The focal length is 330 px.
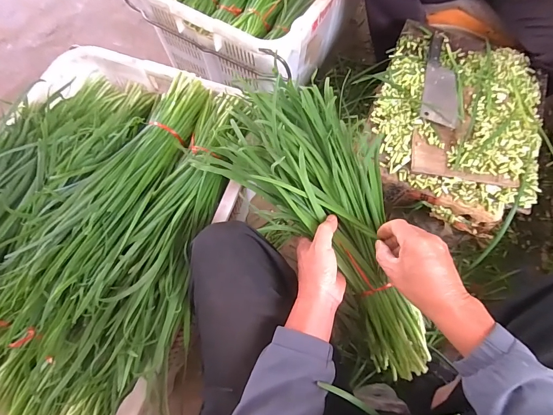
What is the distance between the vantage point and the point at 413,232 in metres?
0.424

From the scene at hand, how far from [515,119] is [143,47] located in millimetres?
1184

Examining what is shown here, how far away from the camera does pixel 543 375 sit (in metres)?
0.344

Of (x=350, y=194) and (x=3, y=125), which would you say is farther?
(x=3, y=125)

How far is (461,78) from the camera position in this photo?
0.798 meters

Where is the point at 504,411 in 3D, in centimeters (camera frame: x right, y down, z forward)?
(23.8, 21.2, 34.6)

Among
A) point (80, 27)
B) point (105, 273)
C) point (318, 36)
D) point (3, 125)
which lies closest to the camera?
point (105, 273)

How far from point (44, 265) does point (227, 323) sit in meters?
0.279

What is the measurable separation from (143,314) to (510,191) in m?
0.742

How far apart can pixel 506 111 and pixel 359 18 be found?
691 millimetres

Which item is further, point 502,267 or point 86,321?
point 502,267

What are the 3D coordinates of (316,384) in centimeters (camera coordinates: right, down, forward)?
(4.9, 21.9, 41.2)

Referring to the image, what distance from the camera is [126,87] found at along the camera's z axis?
2.448 ft

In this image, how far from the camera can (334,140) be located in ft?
1.704

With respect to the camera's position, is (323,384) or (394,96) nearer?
(323,384)

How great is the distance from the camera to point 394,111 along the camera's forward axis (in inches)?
29.96

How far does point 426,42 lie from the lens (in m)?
0.848

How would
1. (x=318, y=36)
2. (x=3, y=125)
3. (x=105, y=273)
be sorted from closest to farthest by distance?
(x=105, y=273) < (x=3, y=125) < (x=318, y=36)

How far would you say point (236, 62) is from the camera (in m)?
0.848

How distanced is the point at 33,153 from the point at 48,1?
1.161m

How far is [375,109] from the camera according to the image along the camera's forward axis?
764 mm

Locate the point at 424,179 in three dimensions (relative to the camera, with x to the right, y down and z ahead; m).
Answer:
(0.314, -0.060, 0.707)

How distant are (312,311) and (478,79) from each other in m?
0.720
